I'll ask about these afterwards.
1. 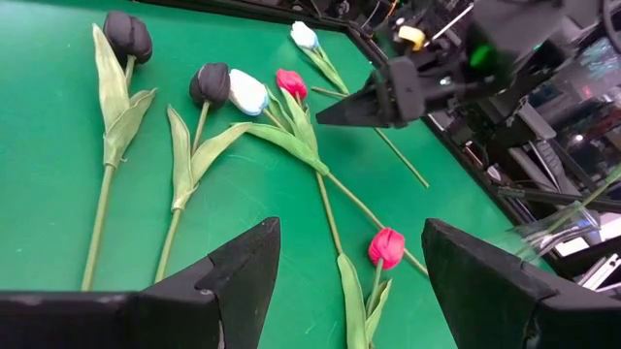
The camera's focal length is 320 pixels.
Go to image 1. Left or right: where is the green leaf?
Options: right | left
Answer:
left
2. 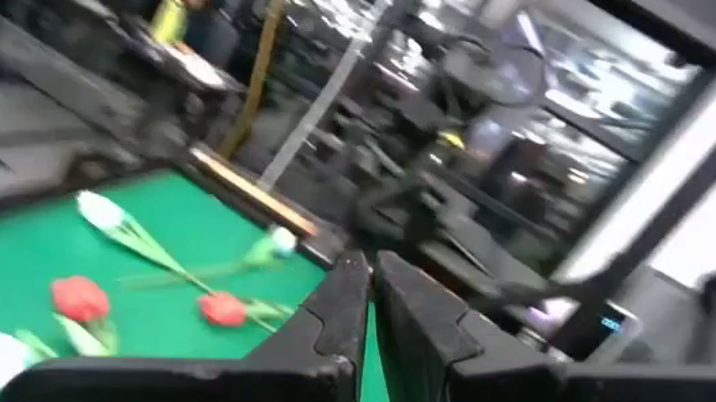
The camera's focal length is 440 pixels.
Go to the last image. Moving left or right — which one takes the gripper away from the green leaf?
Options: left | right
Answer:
right
